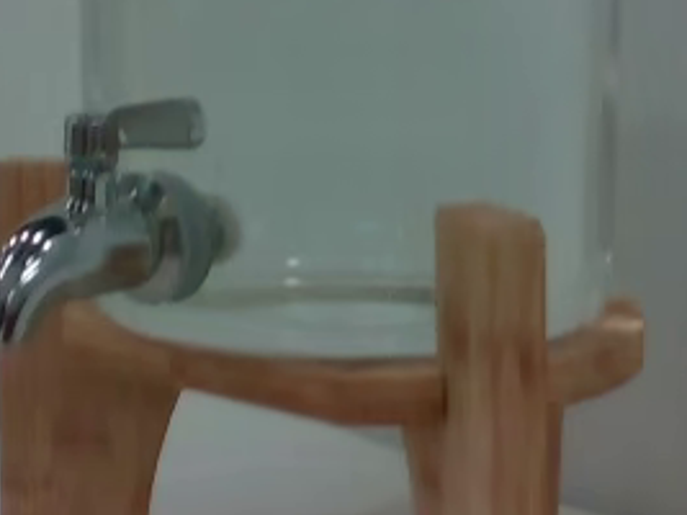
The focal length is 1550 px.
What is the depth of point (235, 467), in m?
0.644
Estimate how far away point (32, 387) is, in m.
0.472
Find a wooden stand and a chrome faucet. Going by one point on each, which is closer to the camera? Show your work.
Wooden stand: pixel (88, 397), depth: about 46.9 cm
Chrome faucet: pixel (140, 235), depth: about 38.7 cm
Comparison: 38.7 < 46.9
Closer to the camera: chrome faucet
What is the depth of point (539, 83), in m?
0.390
